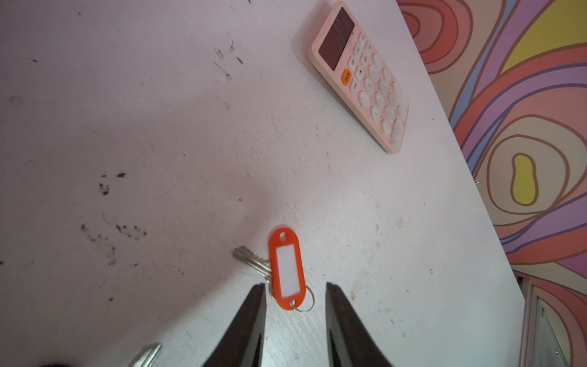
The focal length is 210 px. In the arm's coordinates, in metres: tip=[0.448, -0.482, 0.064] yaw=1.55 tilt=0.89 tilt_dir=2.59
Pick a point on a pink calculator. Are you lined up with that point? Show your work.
Pink calculator: at (365, 79)
Going straight down, the gripper lands at: (257, 280)
Gap right in the picture ≈ 0.103 m
Gap up in the picture ≈ 0.174 m
Picture right, in the arm's axes = (cos(yaw), sin(yaw)) = (cos(1.55), sin(1.55)) = (0.021, 1.000)
Picture up, in the arm's axes = (-sin(yaw), cos(yaw)) = (-1.000, 0.021)
Move = gap right × picture right + gap up × picture up = 0.103 × (0.021, 1.000) + 0.174 × (-1.000, 0.021) = (-0.172, 0.107) m
Goal = tip + move = (0.448, -0.482) + (-0.172, 0.107) = (0.276, -0.375) m
Distance to move = √((-0.172)² + 0.107²) = 0.203 m
Lined up (within 0.02 m)? 0.203 ≥ 0.02, so no
